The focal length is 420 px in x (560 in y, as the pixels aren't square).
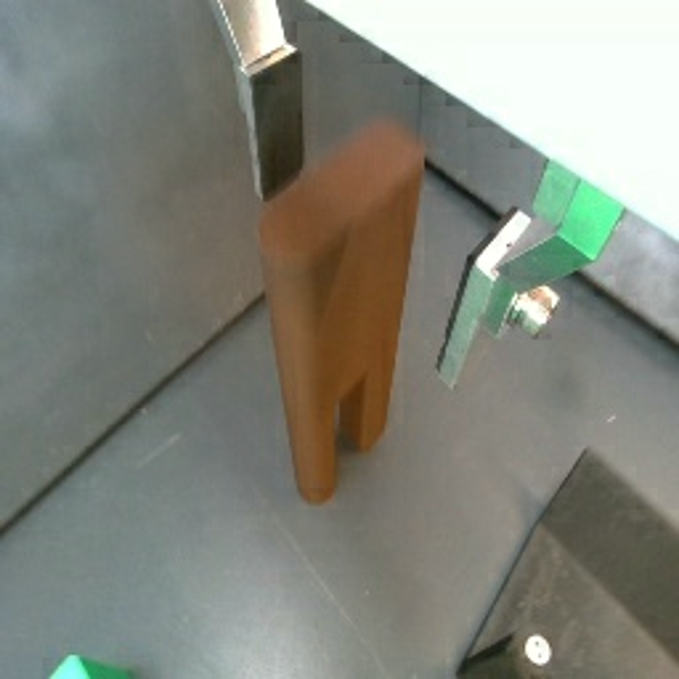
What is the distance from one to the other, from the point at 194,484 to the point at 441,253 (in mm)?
222

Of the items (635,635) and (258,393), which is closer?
(635,635)

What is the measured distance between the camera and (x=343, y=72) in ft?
1.08

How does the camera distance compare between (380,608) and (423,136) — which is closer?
(380,608)

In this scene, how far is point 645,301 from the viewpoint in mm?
287

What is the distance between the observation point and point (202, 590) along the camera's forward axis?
0.22m

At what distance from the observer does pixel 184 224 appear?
0.27m

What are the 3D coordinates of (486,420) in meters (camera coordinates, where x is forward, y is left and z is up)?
(0.265, -0.099, -0.037)

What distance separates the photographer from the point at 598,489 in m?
0.21

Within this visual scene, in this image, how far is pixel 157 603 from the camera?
219 mm

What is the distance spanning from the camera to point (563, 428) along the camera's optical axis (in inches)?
10.29

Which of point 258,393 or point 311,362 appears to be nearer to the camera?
point 311,362

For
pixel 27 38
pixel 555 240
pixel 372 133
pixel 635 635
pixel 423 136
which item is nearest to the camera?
pixel 555 240

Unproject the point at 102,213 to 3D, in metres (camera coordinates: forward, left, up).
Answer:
(0.248, 0.138, 0.058)

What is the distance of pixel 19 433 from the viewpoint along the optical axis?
23.2 centimetres

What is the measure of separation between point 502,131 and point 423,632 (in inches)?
11.28

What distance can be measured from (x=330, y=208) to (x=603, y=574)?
0.20 meters

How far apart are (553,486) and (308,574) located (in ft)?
0.49

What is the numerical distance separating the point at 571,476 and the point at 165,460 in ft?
0.76

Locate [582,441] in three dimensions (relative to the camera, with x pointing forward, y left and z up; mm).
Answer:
(257, -157, -47)

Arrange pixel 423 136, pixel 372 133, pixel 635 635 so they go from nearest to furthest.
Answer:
pixel 372 133 < pixel 635 635 < pixel 423 136

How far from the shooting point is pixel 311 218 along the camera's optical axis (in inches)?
5.03

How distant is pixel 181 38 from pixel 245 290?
12.8 centimetres
